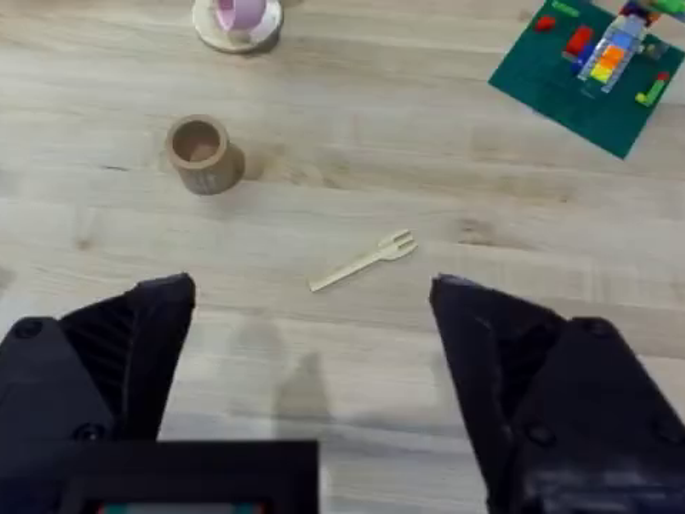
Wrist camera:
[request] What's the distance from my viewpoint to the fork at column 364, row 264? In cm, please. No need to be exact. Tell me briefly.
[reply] Its depth is about 50 cm.
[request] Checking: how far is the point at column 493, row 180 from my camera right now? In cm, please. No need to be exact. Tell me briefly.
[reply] Estimated at 54 cm.
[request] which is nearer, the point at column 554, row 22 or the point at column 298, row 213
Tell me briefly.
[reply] The point at column 298, row 213, I think.
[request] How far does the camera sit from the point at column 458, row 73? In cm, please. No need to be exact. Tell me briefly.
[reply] Maybe 57 cm.
